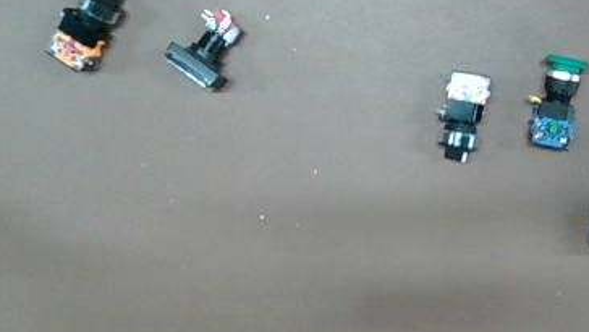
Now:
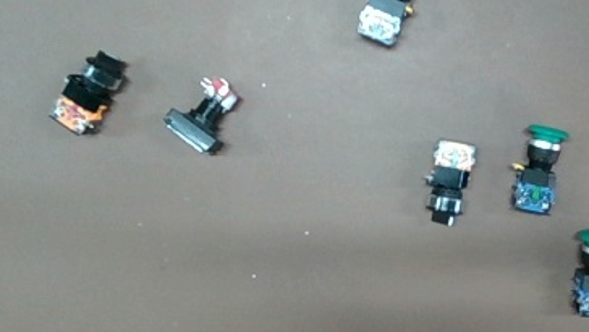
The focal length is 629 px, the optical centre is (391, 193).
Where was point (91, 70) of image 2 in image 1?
[87, 3]
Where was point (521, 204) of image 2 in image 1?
[538, 139]
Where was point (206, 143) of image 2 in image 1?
[209, 78]
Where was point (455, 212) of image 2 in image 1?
[469, 148]
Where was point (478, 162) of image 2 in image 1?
[492, 95]
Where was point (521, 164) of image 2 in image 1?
[539, 97]
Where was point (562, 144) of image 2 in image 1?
[582, 75]
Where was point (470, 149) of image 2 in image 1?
[484, 81]
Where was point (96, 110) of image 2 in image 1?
[94, 46]
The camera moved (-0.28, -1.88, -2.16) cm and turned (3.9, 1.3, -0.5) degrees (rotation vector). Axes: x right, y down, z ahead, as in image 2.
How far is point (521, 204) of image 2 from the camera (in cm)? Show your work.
Match in image 1: (538, 139)
Lens distortion: small
Corrected for the turn = (538, 139) rotated by (-3.9, -1.3, 0.5) degrees = (523, 183)
Parallax in y = 183 - 204 = -21 px
Pixels from centre = 183 - 193 = -10 px
Depth = (focal length × move down - pixels from centre × move ahead) / parallax = (629 × (-1.88) - (-10) × (-2.16)) / (-21) = (-1182.52 - 21.6) / (-21) = -1204.12 / (-21) = 57.3 cm
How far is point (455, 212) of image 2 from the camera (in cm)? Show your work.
Match in image 1: (469, 148)
Lens distortion: small
Corrected for the turn = (469, 148) rotated by (-3.9, -1.3, 0.5) degrees = (455, 192)
Parallax in y = 192 - 212 = -20 px
Pixels from centre = 192 - 193 = -1 px
Depth = (focal length × move down - pixels from centre × move ahead) / parallax = (629 × (-1.88) - (-1) × (-2.16)) / (-20) = (-1182.52 - 2.16) / (-20) = -1184.68 / (-20) = 59.2 cm
